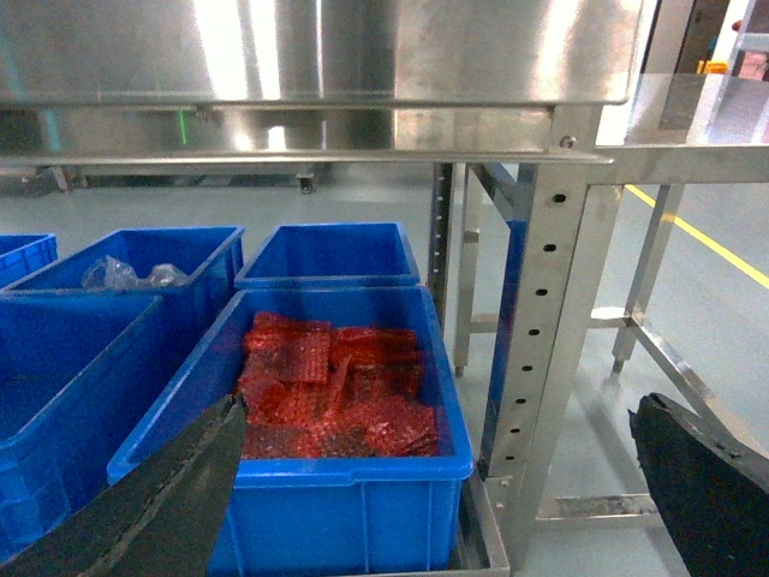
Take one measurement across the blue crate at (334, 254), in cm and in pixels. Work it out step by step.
True size ~ 33.9 cm
Opposite edges: (255, 256), (411, 253)
Size in the image = sqrt((411 - 255)**2 + (256 - 253)**2) = 156 px
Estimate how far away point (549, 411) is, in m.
0.607
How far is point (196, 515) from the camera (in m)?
0.080
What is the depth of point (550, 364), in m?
0.562
